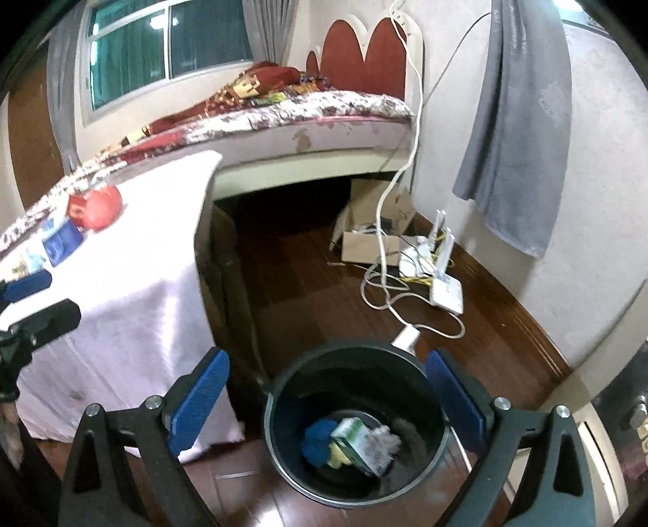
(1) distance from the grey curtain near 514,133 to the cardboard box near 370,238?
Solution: 56.6 centimeters
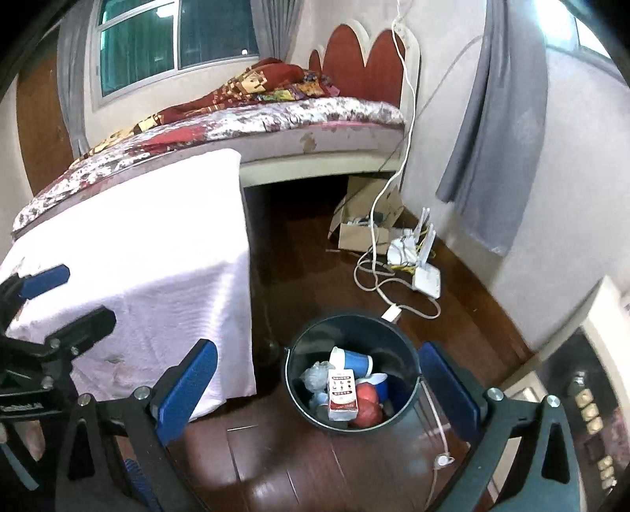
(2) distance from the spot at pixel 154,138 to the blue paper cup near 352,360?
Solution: 93.3 centimeters
